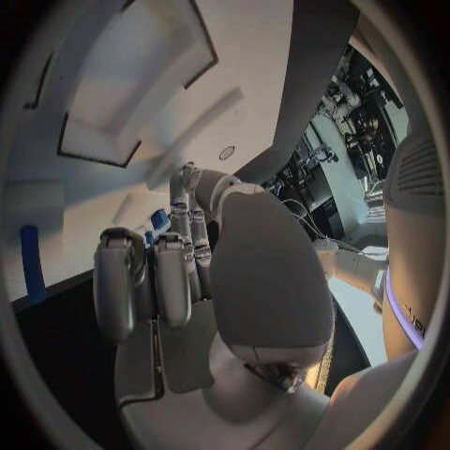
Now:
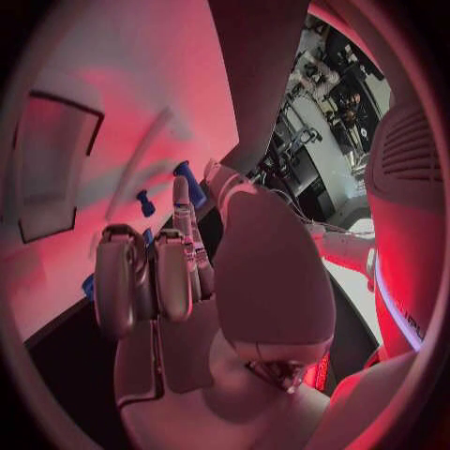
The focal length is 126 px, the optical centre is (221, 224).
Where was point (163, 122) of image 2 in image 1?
[233, 100]
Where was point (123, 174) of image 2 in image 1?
[184, 134]
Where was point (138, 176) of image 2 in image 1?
[195, 143]
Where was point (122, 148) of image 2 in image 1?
[196, 106]
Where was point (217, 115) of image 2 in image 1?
[267, 112]
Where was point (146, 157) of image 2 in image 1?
[210, 126]
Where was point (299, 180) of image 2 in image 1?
[313, 197]
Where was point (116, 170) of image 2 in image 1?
[181, 126]
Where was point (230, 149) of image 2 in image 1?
[261, 151]
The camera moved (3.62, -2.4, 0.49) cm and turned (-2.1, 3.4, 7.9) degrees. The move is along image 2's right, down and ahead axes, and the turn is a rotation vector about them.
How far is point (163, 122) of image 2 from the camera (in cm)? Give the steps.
In image 1: (233, 100)
Lens distortion: too large to triangulate
Depth by eye ~ 7.6 cm
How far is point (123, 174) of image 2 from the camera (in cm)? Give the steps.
In image 1: (184, 134)
Lens distortion: too large to triangulate
Depth by eye ~ 8.0 cm
